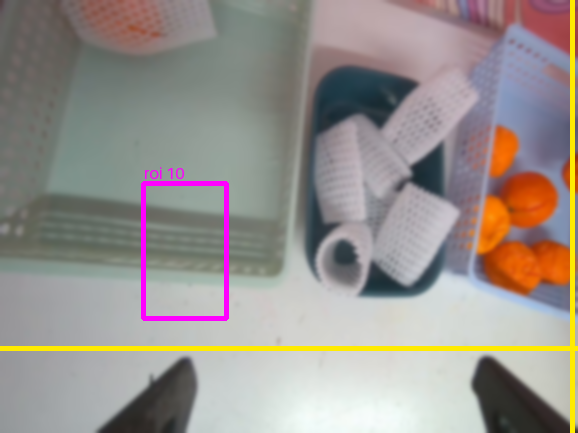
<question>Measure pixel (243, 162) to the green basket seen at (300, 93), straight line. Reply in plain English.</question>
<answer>From pixel (243, 162) to the green basket seen at (300, 93) it is 107 mm.</answer>
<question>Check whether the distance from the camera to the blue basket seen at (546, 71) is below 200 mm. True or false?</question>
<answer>false</answer>
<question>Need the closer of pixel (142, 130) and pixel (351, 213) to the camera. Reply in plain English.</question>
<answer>Of pixel (142, 130) and pixel (351, 213), the shallower in depth is pixel (351, 213).</answer>
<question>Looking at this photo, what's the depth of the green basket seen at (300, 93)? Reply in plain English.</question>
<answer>From where the picture was taken, the green basket seen at (300, 93) is about 297 mm away.</answer>
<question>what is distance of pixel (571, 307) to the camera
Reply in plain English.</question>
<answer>The distance between the lens and pixel (571, 307) is 372 mm.</answer>
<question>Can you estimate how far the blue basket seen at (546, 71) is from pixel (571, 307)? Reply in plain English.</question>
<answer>The distance from pixel (571, 307) to the blue basket seen at (546, 71) is 335 mm.</answer>
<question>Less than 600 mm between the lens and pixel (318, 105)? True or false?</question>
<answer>true</answer>
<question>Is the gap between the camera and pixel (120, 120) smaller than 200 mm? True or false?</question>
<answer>false</answer>
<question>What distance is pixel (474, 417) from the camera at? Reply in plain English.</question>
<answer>Pixel (474, 417) has a depth from the camera of 352 mm.</answer>
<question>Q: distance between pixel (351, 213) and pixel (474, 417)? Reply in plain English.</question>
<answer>The real-world distance between pixel (351, 213) and pixel (474, 417) is approximately 317 mm.</answer>
